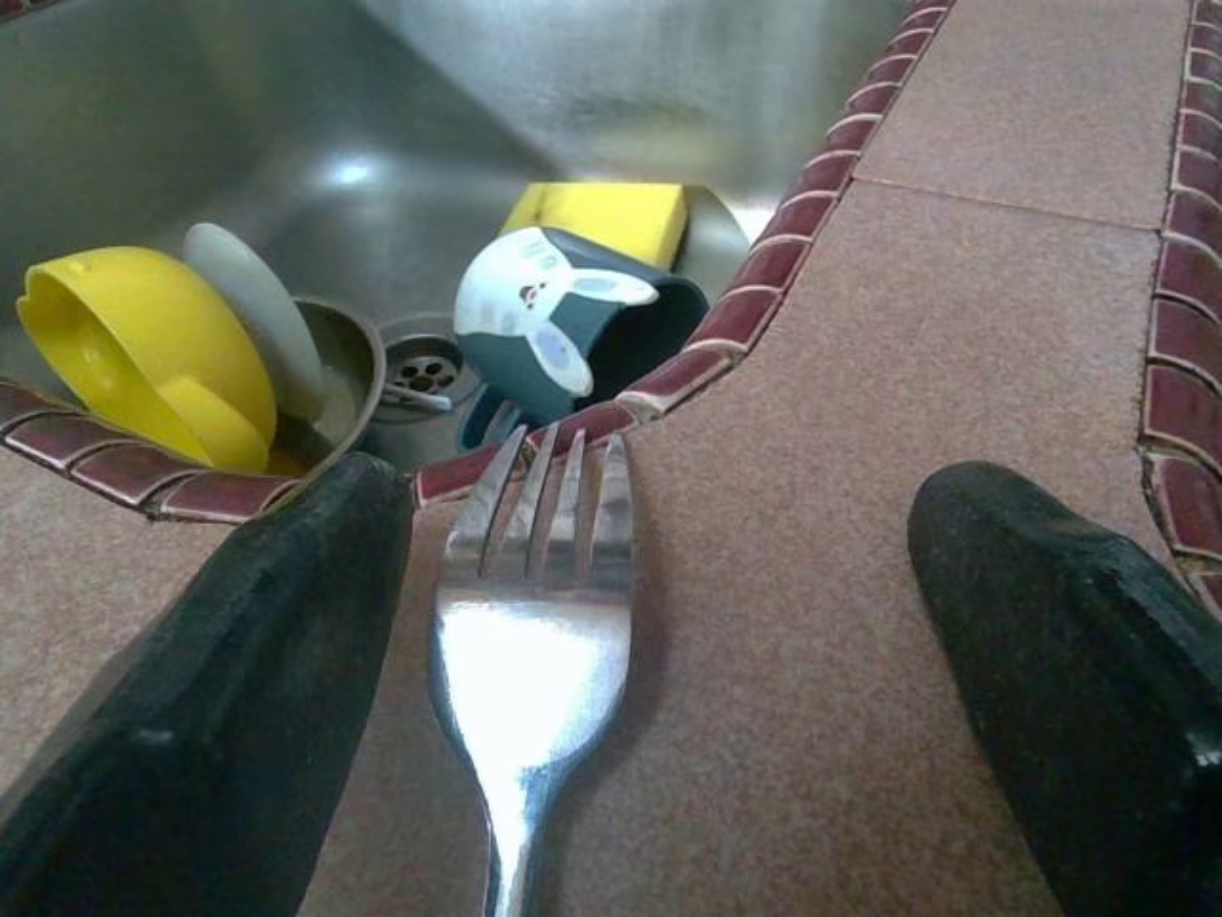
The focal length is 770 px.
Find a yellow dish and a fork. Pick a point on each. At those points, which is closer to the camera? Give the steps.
Yellow dish: at (142, 339), depth ≈ 26.3 cm
Fork: at (527, 654), depth ≈ 8.9 cm
Compare the depths: 8.9 < 26.3
Closer to the camera: fork
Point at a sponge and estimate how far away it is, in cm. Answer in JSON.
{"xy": [638, 220], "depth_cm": 39.0}
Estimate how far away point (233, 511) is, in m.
0.122
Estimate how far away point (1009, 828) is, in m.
0.080
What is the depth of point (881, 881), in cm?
7.8
